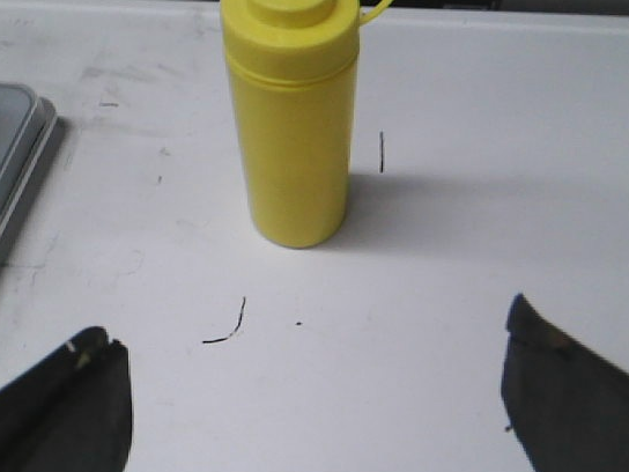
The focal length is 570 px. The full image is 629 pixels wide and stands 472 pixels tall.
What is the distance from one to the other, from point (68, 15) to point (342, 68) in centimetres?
34.5

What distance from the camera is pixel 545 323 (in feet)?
0.36

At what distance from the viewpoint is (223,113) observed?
0.42 metres

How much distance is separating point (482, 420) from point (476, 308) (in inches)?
2.54

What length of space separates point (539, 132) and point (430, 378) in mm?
207

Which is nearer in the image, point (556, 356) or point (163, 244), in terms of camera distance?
point (556, 356)

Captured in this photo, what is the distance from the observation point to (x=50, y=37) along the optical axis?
0.47 metres

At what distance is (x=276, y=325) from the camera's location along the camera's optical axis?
33.7 centimetres

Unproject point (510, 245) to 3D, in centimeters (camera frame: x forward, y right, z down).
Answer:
(36.7, 12.4, 0.6)

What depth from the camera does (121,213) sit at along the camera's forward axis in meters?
0.38

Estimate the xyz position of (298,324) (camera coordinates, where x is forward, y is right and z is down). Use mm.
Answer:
(338, -9, 52)

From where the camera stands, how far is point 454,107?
43.0 centimetres

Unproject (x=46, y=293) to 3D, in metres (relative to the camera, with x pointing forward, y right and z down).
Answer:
(0.344, -0.162, 0.034)

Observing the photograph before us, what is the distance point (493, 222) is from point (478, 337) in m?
0.08

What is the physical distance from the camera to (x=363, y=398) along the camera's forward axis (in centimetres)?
31.5

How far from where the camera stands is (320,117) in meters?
0.26

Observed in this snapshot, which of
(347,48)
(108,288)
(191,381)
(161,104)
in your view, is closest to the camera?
(347,48)

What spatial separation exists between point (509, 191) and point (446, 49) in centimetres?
14.6

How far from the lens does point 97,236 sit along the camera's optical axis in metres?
0.37

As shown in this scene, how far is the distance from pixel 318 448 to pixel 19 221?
236 millimetres

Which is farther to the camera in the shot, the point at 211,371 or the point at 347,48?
the point at 211,371

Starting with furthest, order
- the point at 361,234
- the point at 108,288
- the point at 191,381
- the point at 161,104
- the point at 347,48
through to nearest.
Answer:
1. the point at 161,104
2. the point at 361,234
3. the point at 108,288
4. the point at 191,381
5. the point at 347,48

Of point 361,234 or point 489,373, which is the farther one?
point 361,234
